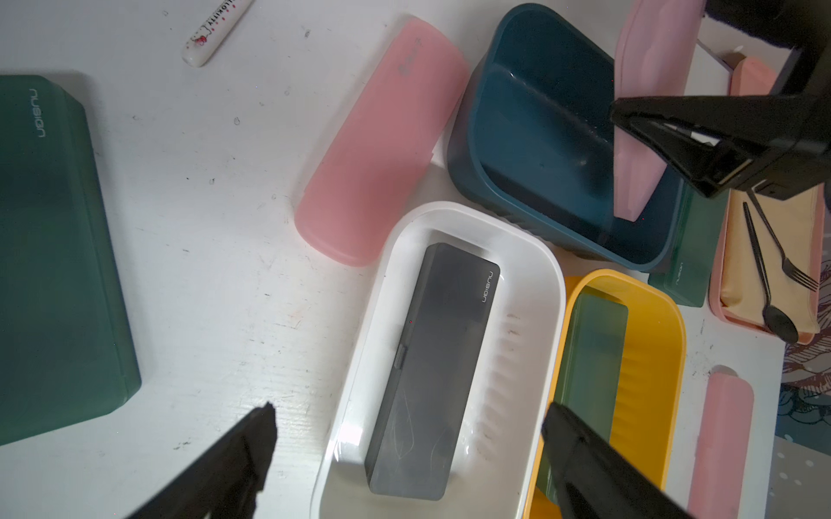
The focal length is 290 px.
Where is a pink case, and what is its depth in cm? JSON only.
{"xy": [379, 154], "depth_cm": 24.8}
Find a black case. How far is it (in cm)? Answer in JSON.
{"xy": [436, 355], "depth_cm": 24.8}
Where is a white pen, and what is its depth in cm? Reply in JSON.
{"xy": [200, 46], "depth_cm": 21.3}
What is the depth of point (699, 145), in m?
0.165
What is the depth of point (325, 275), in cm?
24.7
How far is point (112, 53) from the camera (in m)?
0.204
